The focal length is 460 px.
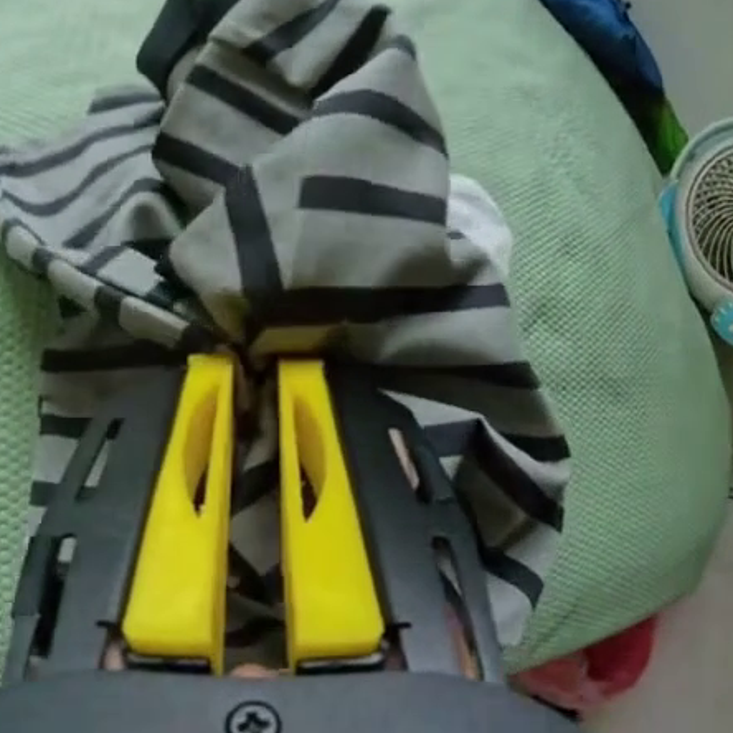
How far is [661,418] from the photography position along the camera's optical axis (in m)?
0.440

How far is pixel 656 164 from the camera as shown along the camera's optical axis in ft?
2.333

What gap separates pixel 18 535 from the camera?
0.165m

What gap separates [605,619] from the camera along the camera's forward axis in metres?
0.377

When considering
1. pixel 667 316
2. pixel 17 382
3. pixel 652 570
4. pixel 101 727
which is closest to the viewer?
pixel 101 727

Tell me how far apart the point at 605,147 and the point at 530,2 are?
330 mm

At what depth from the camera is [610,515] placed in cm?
37.6

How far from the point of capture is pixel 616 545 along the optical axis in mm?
374

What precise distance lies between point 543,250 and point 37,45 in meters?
0.453

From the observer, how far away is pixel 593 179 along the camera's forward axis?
1.617ft

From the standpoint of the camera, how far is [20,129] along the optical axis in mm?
215

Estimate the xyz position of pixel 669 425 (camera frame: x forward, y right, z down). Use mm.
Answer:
(447, 328, 59)

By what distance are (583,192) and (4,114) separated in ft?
1.767

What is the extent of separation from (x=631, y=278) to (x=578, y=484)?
24.3 cm

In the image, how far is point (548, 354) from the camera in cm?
37.8

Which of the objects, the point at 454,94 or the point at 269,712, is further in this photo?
the point at 454,94

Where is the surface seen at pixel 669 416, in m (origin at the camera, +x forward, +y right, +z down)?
(0.449, 0.329, 0.051)

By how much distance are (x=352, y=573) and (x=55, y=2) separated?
1.484 feet

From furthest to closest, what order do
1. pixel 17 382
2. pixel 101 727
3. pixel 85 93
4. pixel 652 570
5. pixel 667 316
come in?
1. pixel 667 316
2. pixel 652 570
3. pixel 85 93
4. pixel 17 382
5. pixel 101 727

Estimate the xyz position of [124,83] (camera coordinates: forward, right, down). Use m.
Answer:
(0.259, -0.160, -0.202)

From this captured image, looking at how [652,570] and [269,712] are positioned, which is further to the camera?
[652,570]

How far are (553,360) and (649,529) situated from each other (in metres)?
0.205
